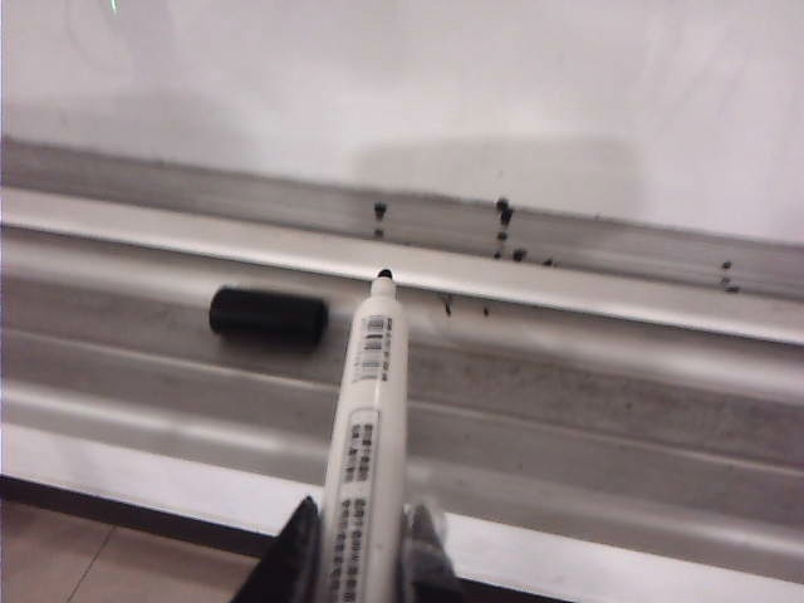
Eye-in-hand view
**Question:** the depth at the loose black cap, in centimeters? Tell me briefly.
**Answer:** The loose black cap sits 17.1 centimetres from the camera.

**Question:** What's the biggest dimension of the loose black cap, in centimeters? Use a full sentence.
**Answer:** The overall length of the loose black cap works out to 3.5 centimetres.

**Question:** Which has more distance from the camera: the whiteboard tray or the marker? Use a full sentence.
**Answer:** Given the marker and the whiteboard tray, the farther one from the lens is the whiteboard tray.

**Question:** How much is the width of the loose black cap, in centimeters? Use a full sentence.
**Answer:** The true width of the loose black cap is 1.4 centimetres.

**Question:** I'm wondering how far the loose black cap at (266, 313) is from the marker at (366, 441). [centimeters] Use a full sentence.
**Answer:** The Euclidean distance from the marker to the loose black cap measures 7.6 centimetres.

